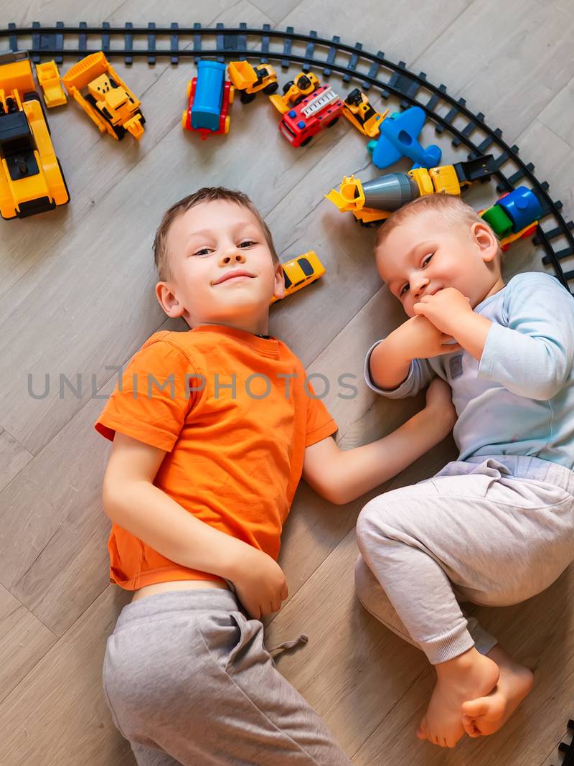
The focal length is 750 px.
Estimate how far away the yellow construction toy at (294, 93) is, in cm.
143.8
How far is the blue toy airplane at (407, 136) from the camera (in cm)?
141.7
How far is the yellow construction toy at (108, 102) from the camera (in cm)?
143.0
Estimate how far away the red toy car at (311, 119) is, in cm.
142.1
